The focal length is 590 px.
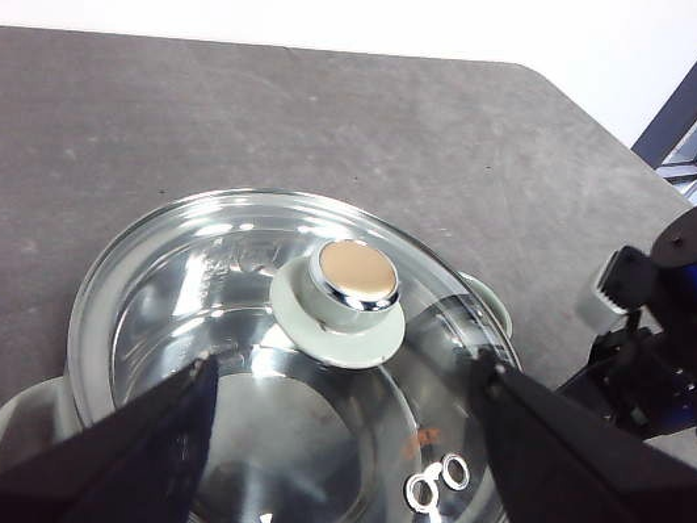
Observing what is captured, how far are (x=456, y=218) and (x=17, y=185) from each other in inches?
17.32

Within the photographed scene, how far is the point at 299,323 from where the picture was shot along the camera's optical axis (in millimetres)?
280

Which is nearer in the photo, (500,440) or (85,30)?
(500,440)

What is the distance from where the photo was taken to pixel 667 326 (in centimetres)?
34.7

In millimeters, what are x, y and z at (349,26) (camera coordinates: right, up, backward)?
(2, 343, -866)

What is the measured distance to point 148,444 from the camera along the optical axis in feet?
0.312

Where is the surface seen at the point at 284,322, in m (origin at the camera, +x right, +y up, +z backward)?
(-0.030, -0.029, -0.280)

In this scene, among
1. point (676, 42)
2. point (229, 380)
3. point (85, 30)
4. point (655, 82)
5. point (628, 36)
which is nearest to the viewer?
point (229, 380)

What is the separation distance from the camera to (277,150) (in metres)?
0.657

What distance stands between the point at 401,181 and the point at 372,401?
35.5 centimetres

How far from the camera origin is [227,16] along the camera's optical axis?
2.515 ft

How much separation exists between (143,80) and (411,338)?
1.501 feet

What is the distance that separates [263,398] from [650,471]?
0.345 m

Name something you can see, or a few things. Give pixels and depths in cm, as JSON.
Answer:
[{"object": "lid", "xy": [290, 369], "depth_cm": 41.5}]

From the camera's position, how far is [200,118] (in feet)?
2.129

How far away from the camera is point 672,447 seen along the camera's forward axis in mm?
545

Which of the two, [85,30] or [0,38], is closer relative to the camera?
[0,38]

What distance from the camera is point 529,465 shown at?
0.340 ft
